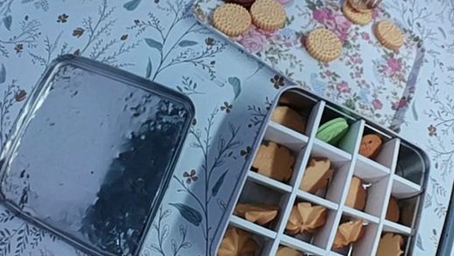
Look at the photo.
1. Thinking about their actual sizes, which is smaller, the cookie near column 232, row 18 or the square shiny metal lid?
the cookie
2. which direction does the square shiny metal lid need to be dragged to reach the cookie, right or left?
right
